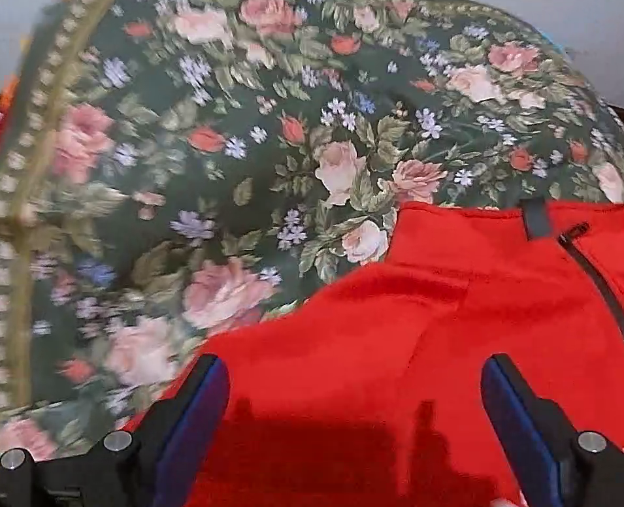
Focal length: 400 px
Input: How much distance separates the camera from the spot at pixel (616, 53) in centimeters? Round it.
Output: 113 cm
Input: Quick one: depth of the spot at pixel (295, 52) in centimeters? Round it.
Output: 31 cm
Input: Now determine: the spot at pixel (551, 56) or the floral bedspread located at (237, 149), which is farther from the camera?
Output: The spot at pixel (551, 56)
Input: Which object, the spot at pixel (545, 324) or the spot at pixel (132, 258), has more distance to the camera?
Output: The spot at pixel (132, 258)
